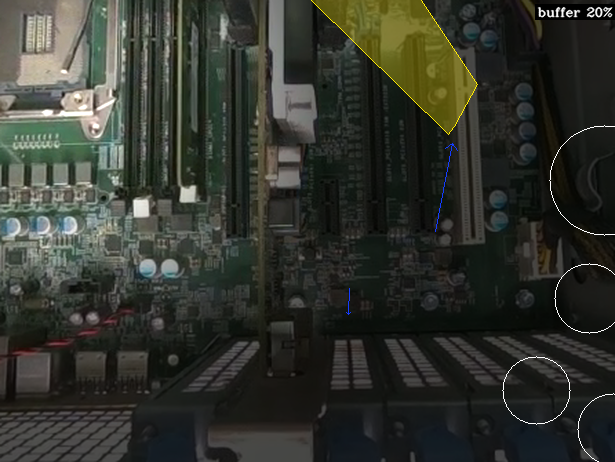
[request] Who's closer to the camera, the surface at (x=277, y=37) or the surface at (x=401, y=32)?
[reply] I'd say the surface at (x=277, y=37).
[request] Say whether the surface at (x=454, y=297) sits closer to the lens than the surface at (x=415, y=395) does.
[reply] no
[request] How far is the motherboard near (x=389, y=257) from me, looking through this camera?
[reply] It's about 24.5 cm away.
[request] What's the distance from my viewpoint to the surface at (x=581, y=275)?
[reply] Around 22.2 cm.
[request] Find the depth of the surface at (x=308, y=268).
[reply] About 24.8 cm.
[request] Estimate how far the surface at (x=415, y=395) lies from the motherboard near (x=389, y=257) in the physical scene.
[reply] It's about 10.8 cm.
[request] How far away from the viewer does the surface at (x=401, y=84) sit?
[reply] Roughly 24.6 cm from the viewpoint.
